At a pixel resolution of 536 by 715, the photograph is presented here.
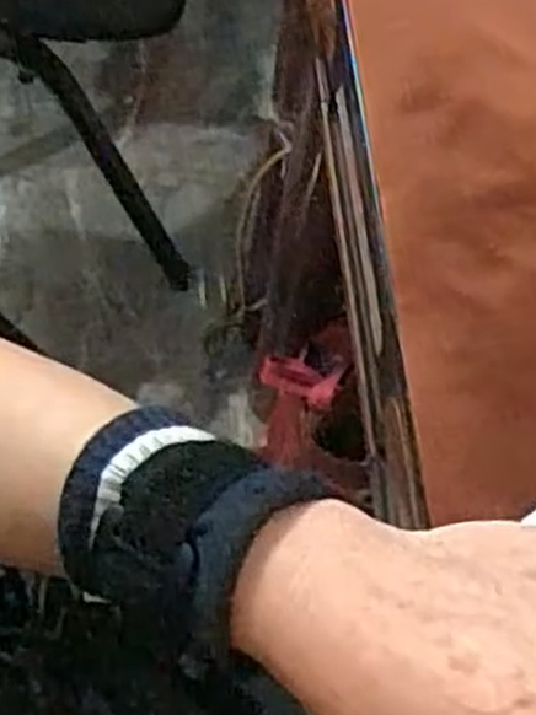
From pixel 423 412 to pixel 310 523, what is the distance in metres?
0.067

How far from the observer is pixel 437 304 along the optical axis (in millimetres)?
354

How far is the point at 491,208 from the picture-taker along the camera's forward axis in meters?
0.363

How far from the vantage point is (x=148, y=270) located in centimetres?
127.3

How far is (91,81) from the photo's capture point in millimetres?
1393

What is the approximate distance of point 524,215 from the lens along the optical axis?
362 mm

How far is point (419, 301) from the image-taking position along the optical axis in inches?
14.00

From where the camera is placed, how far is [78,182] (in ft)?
4.253

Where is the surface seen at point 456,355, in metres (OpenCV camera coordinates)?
(0.065, -0.001, 0.345)

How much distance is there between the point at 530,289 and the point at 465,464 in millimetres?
70

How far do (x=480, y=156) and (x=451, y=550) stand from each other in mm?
157

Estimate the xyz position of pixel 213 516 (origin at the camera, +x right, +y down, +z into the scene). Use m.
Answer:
(-0.016, 0.046, 0.293)

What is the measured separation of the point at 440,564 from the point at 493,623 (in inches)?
1.02

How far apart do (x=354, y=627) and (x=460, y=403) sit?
0.098 m

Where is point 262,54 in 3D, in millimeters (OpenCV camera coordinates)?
(-8, -442, 1389)

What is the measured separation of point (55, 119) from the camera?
1.349 metres

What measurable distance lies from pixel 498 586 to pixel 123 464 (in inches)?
4.54

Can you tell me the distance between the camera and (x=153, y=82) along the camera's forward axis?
1.391 meters
